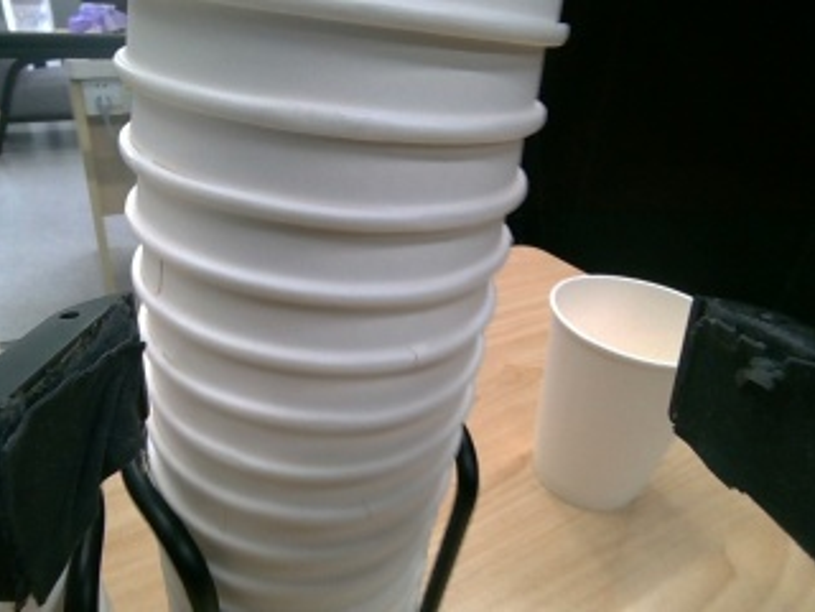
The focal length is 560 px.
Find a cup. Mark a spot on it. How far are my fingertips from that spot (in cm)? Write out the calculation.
Where the fingertips would meet: pixel (400, 316), depth ≈ 11.2 cm
Cup: pixel (620, 317), depth ≈ 31.0 cm
Ahead = object depth − fingertip depth = 31.0 − 11.2 = 19.8 cm
Right of the fingertips ≈ 14.1 cm
Down from the fingertips ≈ 0.4 cm
Total distance = √(ahead² + right² + down²) = √(19.8² + 14.1² + 0.4²) = 24.3 cm
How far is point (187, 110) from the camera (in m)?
0.084
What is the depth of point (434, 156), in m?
0.090
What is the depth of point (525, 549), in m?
0.283
